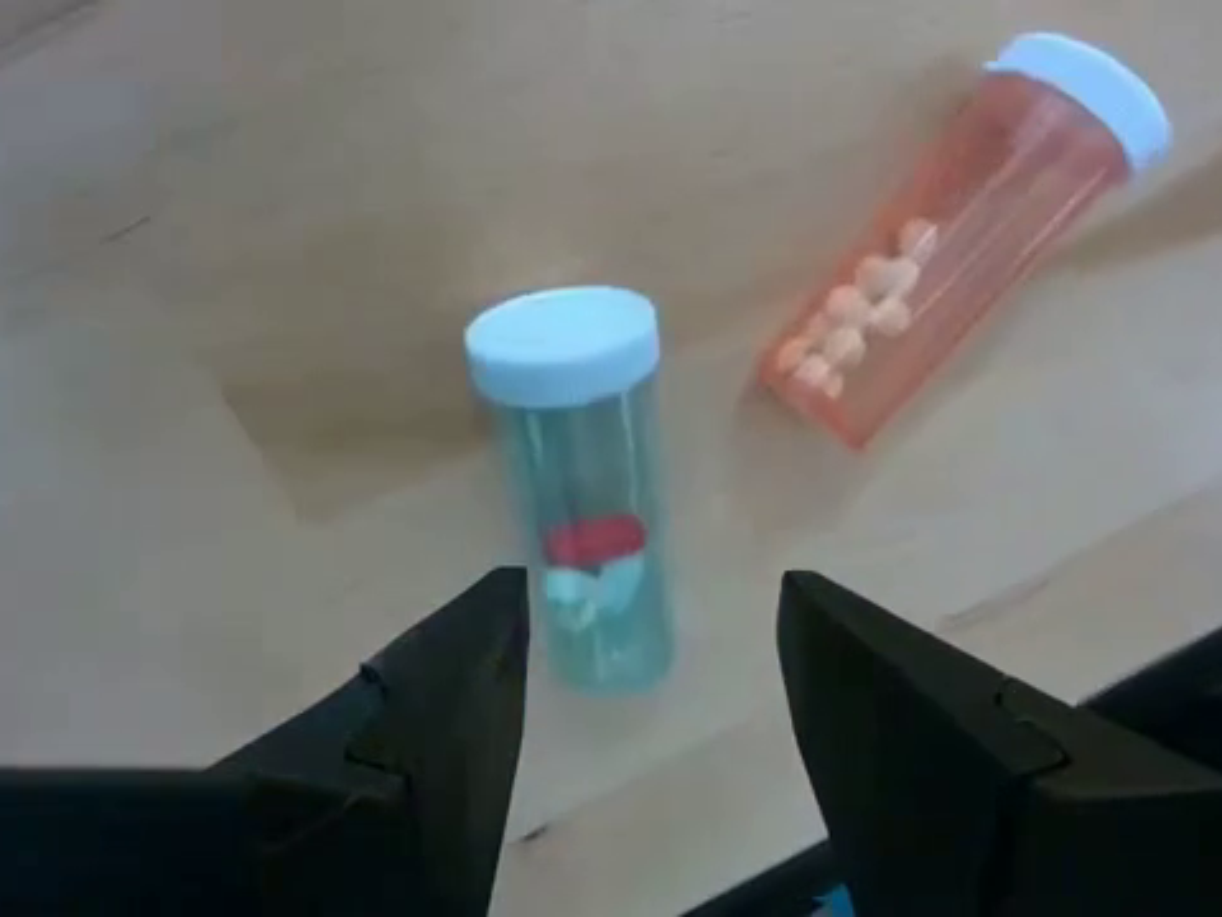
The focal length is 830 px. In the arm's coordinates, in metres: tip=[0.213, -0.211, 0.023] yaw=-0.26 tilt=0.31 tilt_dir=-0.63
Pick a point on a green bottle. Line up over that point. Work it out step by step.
Green bottle: pixel (586, 485)
Spot straight below the gripper: (592, 486)
Error right in the picture ≈ -0.001 m
Error up in the picture ≈ 0.001 m
Picture right, in the arm's axes = (cos(yaw), sin(yaw)) = (cos(-0.26), sin(-0.26)) = (0.966, -0.257)
Picture up, in the arm's axes = (-sin(yaw), cos(yaw)) = (0.257, 0.966)
Move = error right * picture right + error up * picture up = -0.001 * (0.966, -0.257) + 0.001 * (0.257, 0.966) = (-0.001, 0.001) m
Goal = tip + move = (0.213, -0.211) + (-0.001, 0.001) = (0.212, -0.210) m
Length of the move = sqrt((-0.001)^2 + 0.001^2) = 0.001 m
Lined up to begin with (within 0.02 m)? 0.001 < 0.02, so yes
